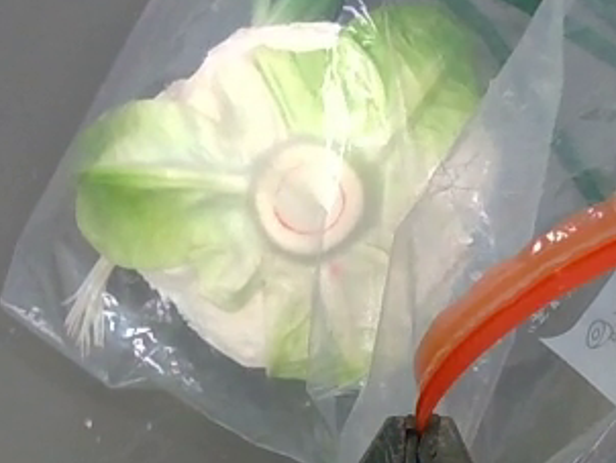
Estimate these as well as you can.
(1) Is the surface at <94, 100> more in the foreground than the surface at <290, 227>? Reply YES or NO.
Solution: NO
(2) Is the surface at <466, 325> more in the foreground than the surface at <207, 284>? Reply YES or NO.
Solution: YES
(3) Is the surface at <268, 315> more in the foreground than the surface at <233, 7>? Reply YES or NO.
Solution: YES
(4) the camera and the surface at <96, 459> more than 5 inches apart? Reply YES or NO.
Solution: YES
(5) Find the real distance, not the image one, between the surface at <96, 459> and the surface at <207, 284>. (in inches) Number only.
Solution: 3.2
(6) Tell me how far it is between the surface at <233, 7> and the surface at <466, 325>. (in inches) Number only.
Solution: 9.6
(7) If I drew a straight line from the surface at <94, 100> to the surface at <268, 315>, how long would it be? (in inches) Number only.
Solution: 5.1
